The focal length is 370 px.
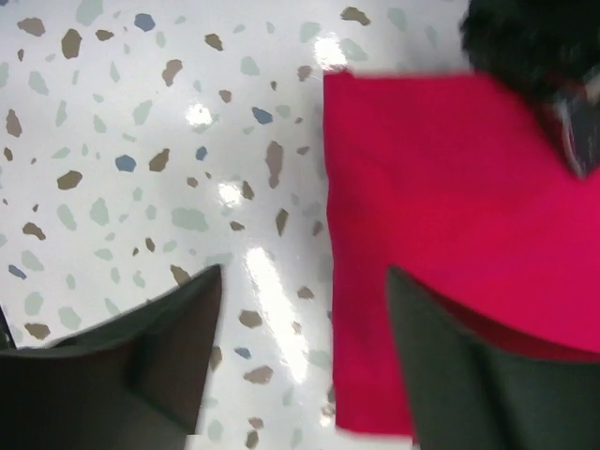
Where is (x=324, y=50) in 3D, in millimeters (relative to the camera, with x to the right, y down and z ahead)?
(11, -119, 242)

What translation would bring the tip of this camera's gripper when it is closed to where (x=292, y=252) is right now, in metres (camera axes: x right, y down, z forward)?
(-0.008, -0.003, 0.098)

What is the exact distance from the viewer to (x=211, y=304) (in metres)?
0.126

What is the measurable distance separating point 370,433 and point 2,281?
0.945ft

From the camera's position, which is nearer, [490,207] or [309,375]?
[490,207]

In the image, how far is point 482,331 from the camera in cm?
8.1

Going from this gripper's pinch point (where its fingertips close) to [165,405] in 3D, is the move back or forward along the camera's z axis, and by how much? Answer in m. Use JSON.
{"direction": "back", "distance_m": 0.063}

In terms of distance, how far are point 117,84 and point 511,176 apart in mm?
266

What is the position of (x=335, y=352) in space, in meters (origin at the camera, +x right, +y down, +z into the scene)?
(0.017, 0.077, 0.233)

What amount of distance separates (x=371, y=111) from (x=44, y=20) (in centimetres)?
24.8

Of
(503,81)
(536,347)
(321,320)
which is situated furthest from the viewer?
(321,320)

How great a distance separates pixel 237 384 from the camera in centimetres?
25.4

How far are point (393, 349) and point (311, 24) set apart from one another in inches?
8.39

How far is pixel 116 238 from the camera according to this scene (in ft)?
0.861

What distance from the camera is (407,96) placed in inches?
8.66

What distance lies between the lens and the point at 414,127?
0.721 ft

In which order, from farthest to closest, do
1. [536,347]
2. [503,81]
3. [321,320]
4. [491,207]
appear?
1. [321,320]
2. [491,207]
3. [503,81]
4. [536,347]

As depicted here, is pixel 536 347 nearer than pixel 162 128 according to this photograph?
Yes

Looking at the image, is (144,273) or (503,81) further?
(144,273)

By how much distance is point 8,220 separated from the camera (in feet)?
0.893

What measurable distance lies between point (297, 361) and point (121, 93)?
225mm

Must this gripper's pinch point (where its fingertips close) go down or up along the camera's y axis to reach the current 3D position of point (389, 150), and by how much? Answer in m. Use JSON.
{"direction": "up", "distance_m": 0.066}

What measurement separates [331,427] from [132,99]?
0.872ft

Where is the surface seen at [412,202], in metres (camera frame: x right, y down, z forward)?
(0.061, -0.017, 0.215)

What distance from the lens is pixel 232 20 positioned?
249 millimetres

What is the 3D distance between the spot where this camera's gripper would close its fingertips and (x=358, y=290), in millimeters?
83

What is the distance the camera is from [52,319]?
0.884ft
